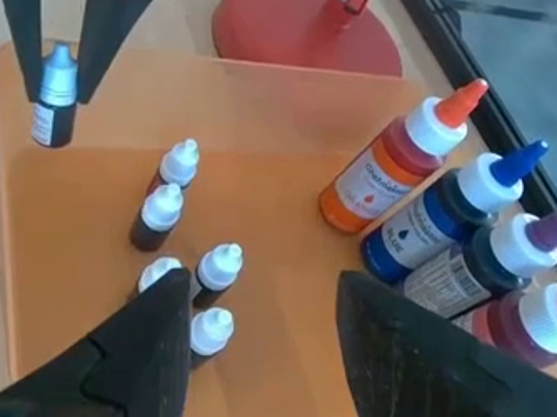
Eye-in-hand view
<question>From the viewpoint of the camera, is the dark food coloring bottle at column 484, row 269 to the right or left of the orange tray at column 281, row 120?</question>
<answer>right</answer>
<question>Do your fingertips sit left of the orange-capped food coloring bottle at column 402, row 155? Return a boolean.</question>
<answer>true</answer>
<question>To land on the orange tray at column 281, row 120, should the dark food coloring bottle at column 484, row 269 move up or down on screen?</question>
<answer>up</answer>
